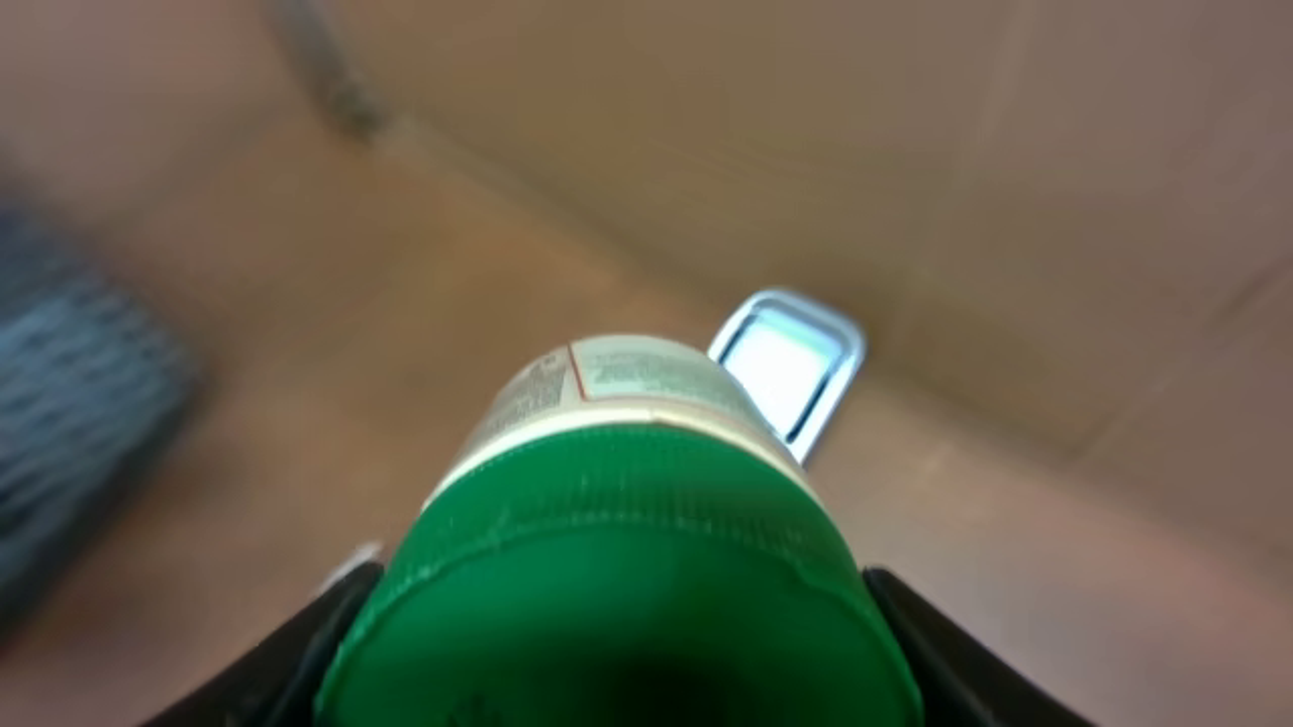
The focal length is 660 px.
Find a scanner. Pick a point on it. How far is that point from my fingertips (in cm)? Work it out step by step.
Where the fingertips would meet: pixel (639, 601), depth ≈ 9.5 cm
Scanner: pixel (788, 364), depth ≈ 42.8 cm
Forward = object depth - fingertip depth = 42.8 - 9.5 = 33.3 cm
Right of the fingertips ≈ 9.7 cm
Down from the fingertips ≈ -3.2 cm
Straight-line distance = √(forward² + right² + down²) = √(33.3² + 9.7² + (-3.2)²) = 34.8 cm
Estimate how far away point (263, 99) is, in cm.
80.1
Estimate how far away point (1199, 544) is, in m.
0.410
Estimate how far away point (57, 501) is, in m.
0.458
